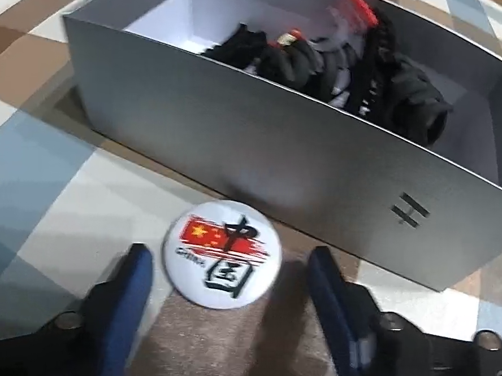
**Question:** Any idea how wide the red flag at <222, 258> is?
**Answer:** 4.3 centimetres

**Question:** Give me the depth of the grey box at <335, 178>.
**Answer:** 10.6 centimetres

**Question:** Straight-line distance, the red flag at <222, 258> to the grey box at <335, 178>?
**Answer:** 4.9 centimetres

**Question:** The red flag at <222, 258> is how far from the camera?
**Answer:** 12.1 centimetres

